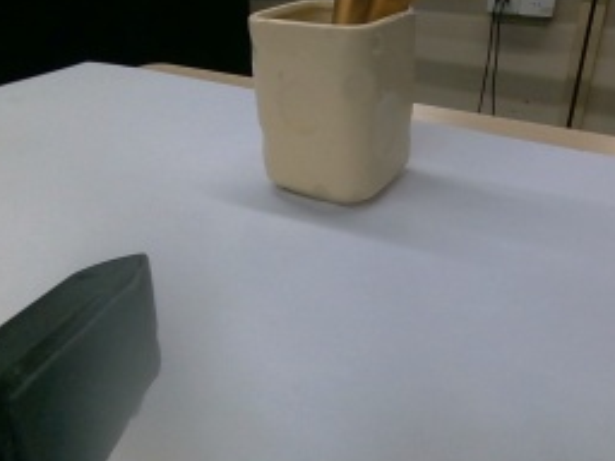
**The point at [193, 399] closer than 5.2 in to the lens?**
no

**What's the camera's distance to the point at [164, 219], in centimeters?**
Around 32.9 cm.

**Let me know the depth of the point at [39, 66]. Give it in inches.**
The depth is 55.1 in.

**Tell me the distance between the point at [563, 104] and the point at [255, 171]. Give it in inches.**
My estimate is 51.1 in.

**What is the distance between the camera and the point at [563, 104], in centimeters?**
The depth is 139.4 cm.

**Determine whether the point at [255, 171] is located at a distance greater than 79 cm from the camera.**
no

